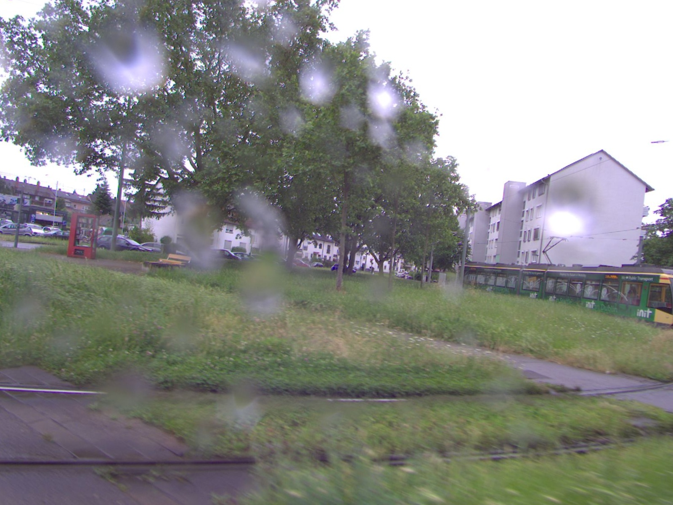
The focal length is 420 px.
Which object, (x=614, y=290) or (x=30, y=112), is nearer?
(x=30, y=112)

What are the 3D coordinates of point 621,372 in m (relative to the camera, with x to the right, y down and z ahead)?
(5.87, 2.37, 8.26)

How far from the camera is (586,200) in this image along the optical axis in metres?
46.8

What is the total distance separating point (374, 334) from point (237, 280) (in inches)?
438

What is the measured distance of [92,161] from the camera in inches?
975

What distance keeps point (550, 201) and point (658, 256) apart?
1516 centimetres

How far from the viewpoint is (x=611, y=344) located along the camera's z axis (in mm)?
9005

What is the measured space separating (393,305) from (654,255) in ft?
110

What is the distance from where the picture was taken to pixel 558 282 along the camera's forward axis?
3017cm

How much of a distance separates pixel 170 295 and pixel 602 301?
25745 mm

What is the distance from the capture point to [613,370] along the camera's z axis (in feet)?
26.6

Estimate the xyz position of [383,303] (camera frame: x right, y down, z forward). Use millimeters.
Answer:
(1459, 1507, 12704)

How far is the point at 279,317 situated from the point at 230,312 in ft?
2.91

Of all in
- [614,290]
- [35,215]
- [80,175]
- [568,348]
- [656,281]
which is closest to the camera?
[568,348]

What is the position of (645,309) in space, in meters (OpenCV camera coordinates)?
(16.19, 2.90, 21.06)

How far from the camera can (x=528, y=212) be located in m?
53.7

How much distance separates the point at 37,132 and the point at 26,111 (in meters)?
1.91

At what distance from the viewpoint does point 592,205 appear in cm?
4673

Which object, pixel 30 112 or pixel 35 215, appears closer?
pixel 30 112

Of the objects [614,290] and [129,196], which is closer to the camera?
[614,290]

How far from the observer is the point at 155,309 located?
231 inches

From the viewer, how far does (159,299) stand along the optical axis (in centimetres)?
690

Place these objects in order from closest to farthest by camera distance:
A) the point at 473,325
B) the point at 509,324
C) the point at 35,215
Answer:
the point at 473,325 → the point at 509,324 → the point at 35,215
